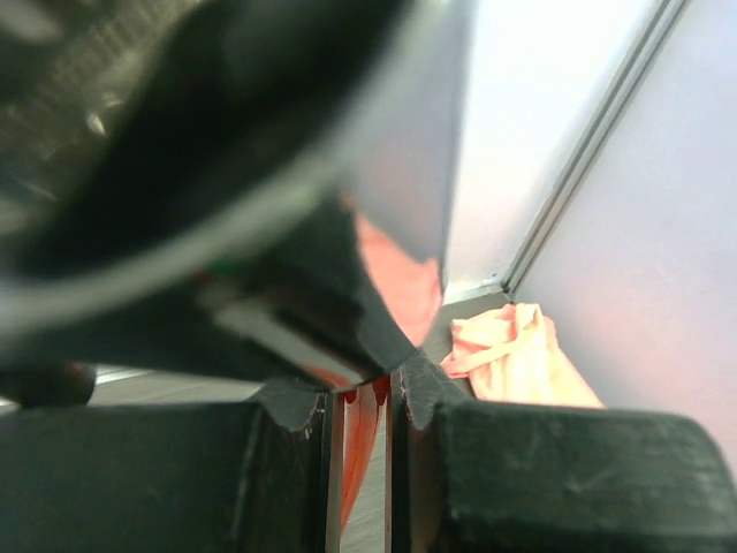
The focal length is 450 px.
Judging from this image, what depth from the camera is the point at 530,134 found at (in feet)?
2.27

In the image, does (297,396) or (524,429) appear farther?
(297,396)

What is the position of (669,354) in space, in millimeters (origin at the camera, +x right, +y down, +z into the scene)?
(465, 117, 691)

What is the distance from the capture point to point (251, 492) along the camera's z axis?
4.2 cm

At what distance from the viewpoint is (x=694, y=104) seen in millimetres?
600

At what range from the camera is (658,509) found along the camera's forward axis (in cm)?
3.0

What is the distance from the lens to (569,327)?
33.84 inches

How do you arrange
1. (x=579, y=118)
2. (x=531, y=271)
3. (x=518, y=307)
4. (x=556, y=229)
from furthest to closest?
(x=531, y=271)
(x=556, y=229)
(x=518, y=307)
(x=579, y=118)

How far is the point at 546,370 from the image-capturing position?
74.5 centimetres

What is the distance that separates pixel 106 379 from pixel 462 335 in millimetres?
567

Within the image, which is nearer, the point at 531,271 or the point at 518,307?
the point at 518,307

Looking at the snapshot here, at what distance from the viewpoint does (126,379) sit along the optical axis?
2.193 feet

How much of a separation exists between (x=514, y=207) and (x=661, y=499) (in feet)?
2.71

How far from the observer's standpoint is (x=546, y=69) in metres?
0.61

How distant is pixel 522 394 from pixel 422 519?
72.3cm

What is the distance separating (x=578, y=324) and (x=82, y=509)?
91.0cm

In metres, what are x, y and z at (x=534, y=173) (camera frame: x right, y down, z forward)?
(0.282, -0.179, 0.763)
